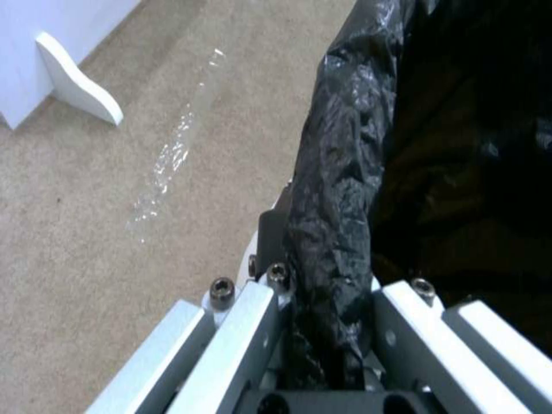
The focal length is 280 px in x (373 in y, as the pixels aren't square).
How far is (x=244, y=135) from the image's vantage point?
0.64 m

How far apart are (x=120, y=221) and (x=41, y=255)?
0.392ft

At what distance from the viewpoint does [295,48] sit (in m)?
0.82

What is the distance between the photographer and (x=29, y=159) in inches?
20.27

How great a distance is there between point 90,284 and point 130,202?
127mm

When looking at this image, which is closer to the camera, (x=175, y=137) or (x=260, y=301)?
(x=260, y=301)

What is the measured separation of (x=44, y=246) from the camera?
0.46m

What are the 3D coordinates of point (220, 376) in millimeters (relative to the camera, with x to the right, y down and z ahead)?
(-13, 29, 64)

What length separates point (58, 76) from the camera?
0.55 metres

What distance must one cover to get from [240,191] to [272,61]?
34.9 cm

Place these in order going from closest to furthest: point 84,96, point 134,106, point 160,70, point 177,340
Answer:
point 177,340 → point 84,96 → point 134,106 → point 160,70

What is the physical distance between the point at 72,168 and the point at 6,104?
125mm

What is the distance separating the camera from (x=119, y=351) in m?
0.41

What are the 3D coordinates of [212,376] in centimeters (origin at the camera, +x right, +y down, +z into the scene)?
(-1.5, 2.9, 6.4)

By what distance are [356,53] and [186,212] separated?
0.47 m

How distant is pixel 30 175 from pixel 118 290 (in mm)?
245

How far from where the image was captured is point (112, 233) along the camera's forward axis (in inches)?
19.13

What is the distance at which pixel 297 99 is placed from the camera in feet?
2.38

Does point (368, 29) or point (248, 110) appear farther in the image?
point (248, 110)

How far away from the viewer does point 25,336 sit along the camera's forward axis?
1.306ft

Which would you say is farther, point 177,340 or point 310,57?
point 310,57

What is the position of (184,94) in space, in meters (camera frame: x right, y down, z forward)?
(-0.215, -0.198, 0.660)

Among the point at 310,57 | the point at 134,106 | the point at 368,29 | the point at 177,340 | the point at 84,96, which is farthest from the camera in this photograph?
the point at 310,57
